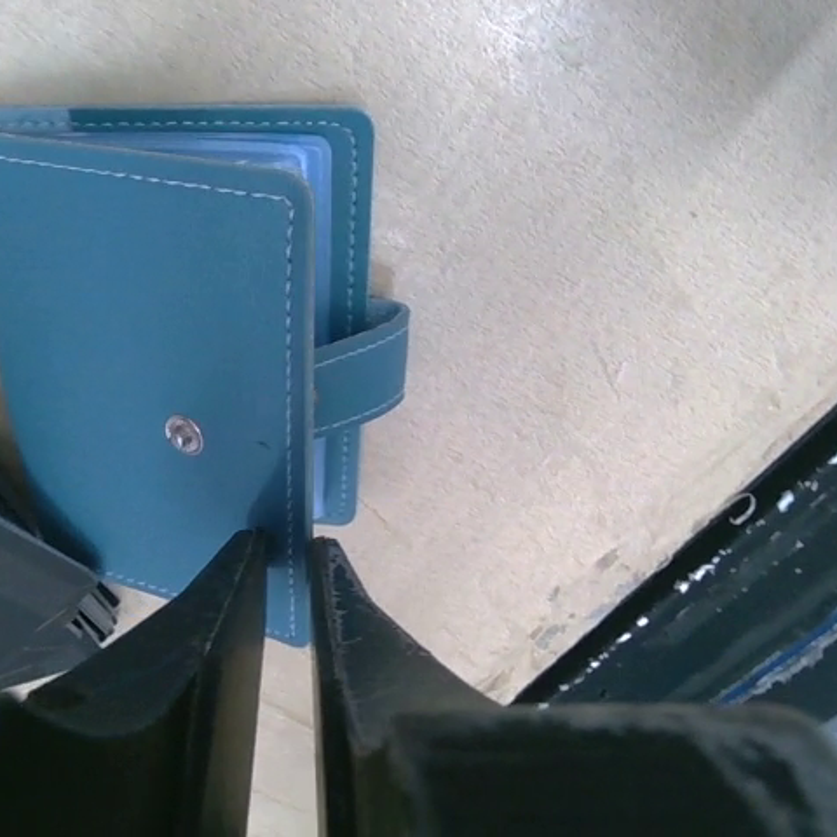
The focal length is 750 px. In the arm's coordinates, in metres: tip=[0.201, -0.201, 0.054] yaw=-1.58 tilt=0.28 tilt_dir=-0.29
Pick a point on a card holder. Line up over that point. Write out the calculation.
Card holder: pixel (199, 349)
Spot straight below the gripper: (287, 548)
Offset right in the picture ~ -0.014 m
Offset up in the picture ~ 0.042 m
Picture right, in the arm's axes = (cos(yaw), sin(yaw)) = (cos(-1.58), sin(-1.58)) = (-0.009, -1.000)
Picture up, in the arm's axes = (-sin(yaw), cos(yaw)) = (1.000, -0.009)
Move = offset right * picture right + offset up * picture up = -0.014 * (-0.009, -1.000) + 0.042 * (1.000, -0.009) = (0.042, 0.014) m
Target = tip + move = (0.201, -0.201) + (0.042, 0.014) = (0.243, -0.187) m
Length of the move = sqrt(0.042**2 + 0.014**2) = 0.044 m
Lined up before moving (within 0.02 m)? 0.044 >= 0.02, so no
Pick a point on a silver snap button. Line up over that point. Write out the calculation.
Silver snap button: pixel (183, 435)
Spot straight below the gripper: (287, 548)
Offset right in the picture ~ -0.018 m
Offset up in the picture ~ 0.023 m
Picture right, in the arm's axes = (cos(yaw), sin(yaw)) = (cos(-1.58), sin(-1.58)) = (-0.009, -1.000)
Picture up, in the arm's axes = (-sin(yaw), cos(yaw)) = (1.000, -0.009)
Move = offset right * picture right + offset up * picture up = -0.018 * (-0.009, -1.000) + 0.023 * (1.000, -0.009) = (0.023, 0.018) m
Target = tip + move = (0.201, -0.201) + (0.023, 0.018) = (0.224, -0.183) m
Length of the move = sqrt(0.023**2 + 0.018**2) = 0.029 m
Lined up before moving (within 0.02 m)? 0.029 >= 0.02, so no
